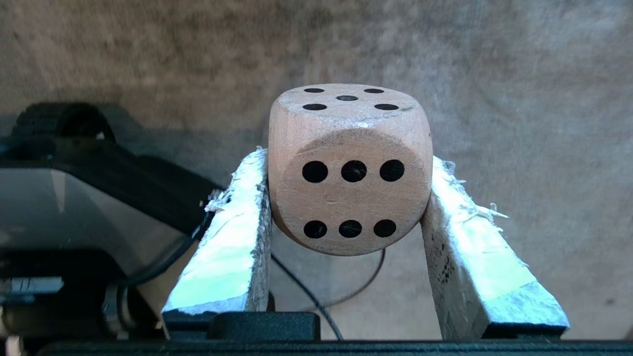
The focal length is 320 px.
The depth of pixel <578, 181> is 649 mm.
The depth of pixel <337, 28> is 479 mm.
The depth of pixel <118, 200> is 315 mm.
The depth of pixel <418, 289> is 792 mm.
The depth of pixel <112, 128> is 533 mm.
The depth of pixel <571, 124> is 585 mm.
